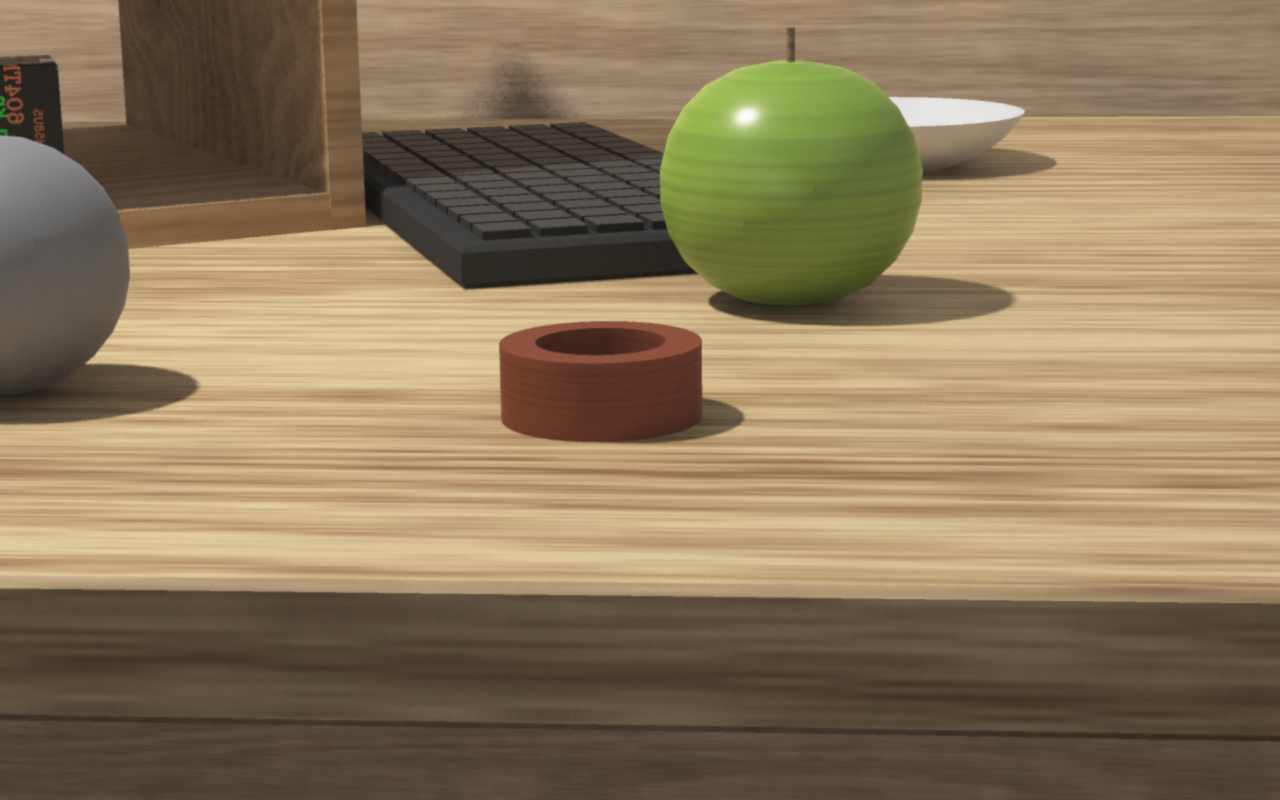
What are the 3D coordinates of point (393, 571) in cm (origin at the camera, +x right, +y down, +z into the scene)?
(-4.8, 3.3, 44.0)

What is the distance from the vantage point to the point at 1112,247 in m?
0.784

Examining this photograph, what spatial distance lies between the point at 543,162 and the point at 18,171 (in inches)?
13.79

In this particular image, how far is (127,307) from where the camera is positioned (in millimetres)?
703

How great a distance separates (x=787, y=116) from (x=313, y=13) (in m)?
0.249

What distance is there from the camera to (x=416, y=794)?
1.433 meters

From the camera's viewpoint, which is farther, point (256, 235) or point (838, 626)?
point (256, 235)

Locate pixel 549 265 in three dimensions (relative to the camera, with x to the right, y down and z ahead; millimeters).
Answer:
(-29, -43, 729)

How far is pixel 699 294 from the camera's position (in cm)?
71.1

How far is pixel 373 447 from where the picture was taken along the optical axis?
20.95 inches

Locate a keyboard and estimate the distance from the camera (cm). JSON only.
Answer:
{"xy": [523, 202], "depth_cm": 79.1}

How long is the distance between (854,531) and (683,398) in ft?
0.299

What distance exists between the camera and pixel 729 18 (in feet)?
4.281

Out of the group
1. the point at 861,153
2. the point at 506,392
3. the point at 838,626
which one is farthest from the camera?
the point at 861,153

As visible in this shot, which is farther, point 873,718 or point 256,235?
point 256,235

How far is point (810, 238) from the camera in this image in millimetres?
654

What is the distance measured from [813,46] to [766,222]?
0.673 m

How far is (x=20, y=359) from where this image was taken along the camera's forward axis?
1.854 ft
